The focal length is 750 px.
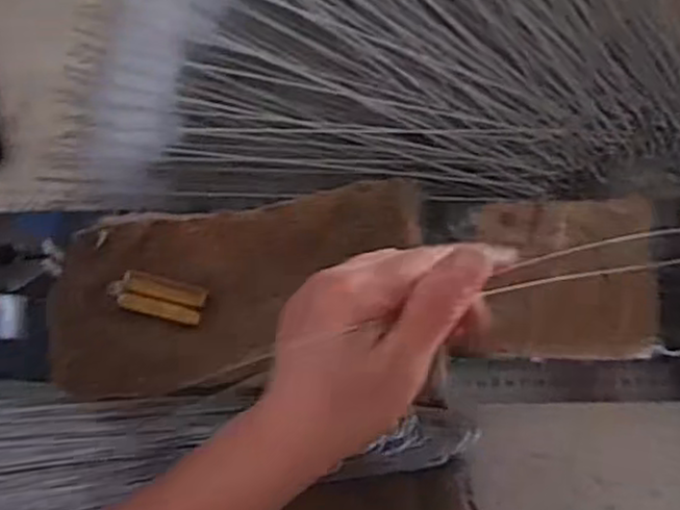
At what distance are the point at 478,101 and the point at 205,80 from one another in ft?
0.583

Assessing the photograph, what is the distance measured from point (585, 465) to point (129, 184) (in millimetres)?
348

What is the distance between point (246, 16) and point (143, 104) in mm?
86

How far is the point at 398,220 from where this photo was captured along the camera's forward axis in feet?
1.530

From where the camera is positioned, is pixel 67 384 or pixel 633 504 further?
pixel 633 504

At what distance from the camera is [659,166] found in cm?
54.9

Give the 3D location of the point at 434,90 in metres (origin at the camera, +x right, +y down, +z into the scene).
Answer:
(0.061, -0.106, 0.498)

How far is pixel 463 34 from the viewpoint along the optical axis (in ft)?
1.684

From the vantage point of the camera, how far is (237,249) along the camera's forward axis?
0.452 metres

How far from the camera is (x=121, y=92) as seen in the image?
17.64 inches

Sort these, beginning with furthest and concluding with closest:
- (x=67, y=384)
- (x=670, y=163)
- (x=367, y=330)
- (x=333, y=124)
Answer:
(x=670, y=163) > (x=333, y=124) > (x=67, y=384) > (x=367, y=330)

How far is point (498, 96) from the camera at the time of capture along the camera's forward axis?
1.677 feet

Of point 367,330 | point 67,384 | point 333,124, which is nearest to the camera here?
point 367,330

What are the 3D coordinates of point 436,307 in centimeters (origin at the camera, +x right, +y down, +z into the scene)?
(3.9, 2.2, 30.9)

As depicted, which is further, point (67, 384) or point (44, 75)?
point (44, 75)

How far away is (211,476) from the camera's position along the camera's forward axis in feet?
1.021

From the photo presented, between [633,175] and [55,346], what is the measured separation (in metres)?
0.404

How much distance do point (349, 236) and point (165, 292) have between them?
4.56 inches

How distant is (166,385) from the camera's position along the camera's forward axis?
1.486ft

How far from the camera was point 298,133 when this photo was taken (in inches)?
18.98

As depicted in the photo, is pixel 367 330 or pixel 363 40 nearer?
pixel 367 330

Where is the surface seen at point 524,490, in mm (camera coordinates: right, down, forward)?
(121, 156, 499)

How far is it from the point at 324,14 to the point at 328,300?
9.67 inches
